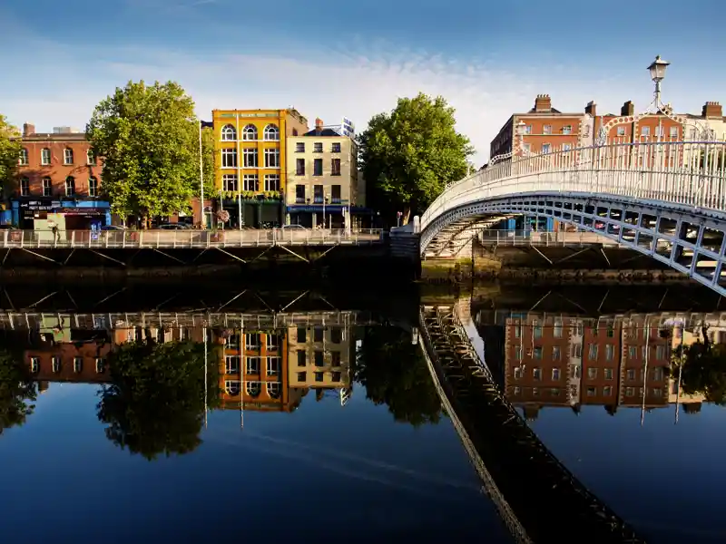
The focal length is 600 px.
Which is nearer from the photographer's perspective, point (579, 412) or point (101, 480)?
point (101, 480)

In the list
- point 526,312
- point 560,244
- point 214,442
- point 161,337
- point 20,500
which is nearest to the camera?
point 20,500

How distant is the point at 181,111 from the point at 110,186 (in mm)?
6165

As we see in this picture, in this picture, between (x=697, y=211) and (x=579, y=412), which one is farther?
(x=579, y=412)

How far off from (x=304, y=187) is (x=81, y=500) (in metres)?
37.2

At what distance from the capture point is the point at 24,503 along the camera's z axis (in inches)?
355

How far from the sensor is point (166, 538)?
8070 mm

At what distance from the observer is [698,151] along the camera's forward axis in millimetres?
10875

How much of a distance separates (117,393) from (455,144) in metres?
32.0

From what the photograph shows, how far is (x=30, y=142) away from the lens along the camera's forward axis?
43.2 m

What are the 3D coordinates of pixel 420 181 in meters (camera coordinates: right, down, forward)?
(3.77, -5.91, 39.53)

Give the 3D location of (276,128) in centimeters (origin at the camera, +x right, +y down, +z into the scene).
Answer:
(-634, -1052, 4416)

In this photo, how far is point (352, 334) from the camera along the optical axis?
69.8 ft

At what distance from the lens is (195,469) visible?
1021 cm

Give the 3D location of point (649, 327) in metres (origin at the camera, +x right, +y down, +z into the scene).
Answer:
(9.96, 1.94, 21.02)

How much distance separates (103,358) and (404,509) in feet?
40.3

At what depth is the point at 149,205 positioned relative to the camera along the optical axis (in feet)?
110

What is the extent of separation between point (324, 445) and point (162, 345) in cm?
963

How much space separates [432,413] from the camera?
42.2 feet

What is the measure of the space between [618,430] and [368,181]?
3661cm

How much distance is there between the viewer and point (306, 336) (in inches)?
821

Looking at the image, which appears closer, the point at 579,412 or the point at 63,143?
the point at 579,412

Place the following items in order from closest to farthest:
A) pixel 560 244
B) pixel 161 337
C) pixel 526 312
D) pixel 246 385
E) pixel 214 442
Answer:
pixel 214 442
pixel 246 385
pixel 161 337
pixel 526 312
pixel 560 244
